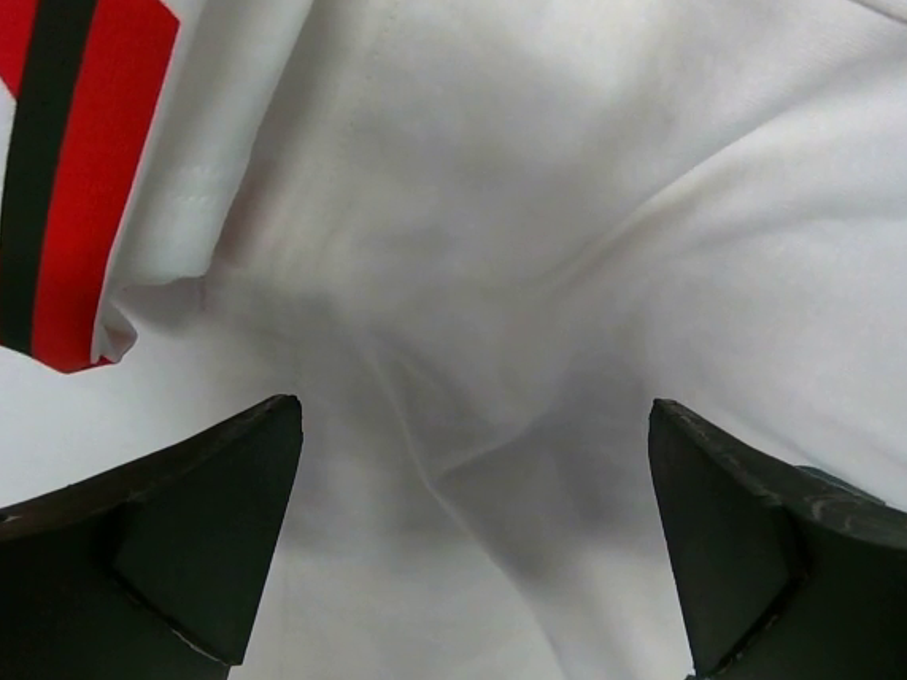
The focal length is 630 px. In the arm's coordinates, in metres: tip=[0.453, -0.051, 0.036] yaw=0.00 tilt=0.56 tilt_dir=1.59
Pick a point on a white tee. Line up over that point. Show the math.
White tee: pixel (556, 193)
Going straight down, the gripper lands at: (475, 380)
Offset right in the picture ≈ 0.020 m
Offset up in the picture ≈ 0.049 m
Picture right, in the arm's axes = (cos(yaw), sin(yaw)) = (cos(0.00), sin(0.00)) = (1.000, 0.000)
Picture up, in the arm's axes = (-sin(yaw), cos(yaw)) = (0.000, 1.000)
Move = offset right * picture right + offset up * picture up = 0.020 * (1.000, 0.000) + 0.049 * (0.000, 1.000) = (0.020, 0.049) m
Target = tip + move = (0.453, -0.051) + (0.020, 0.049) = (0.473, -0.002) m
Length of the move = sqrt(0.020^2 + 0.049^2) = 0.053 m
Lined up before moving (within 0.02 m)? 0.053 >= 0.02, so no
